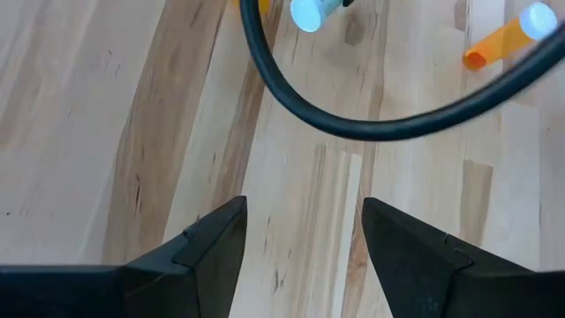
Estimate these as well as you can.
[request] What planar move lines the claw up with the toppled orange bottle at (534,25), no forward motion, in centimeters? Roughly is fine.
[reply] right 18 / up 8
[request] how far do I still have to push forward to be even with the toppled orange bottle at (534,25)
Give it in centimeters. Roughly is fine. Number only.
[reply] 14
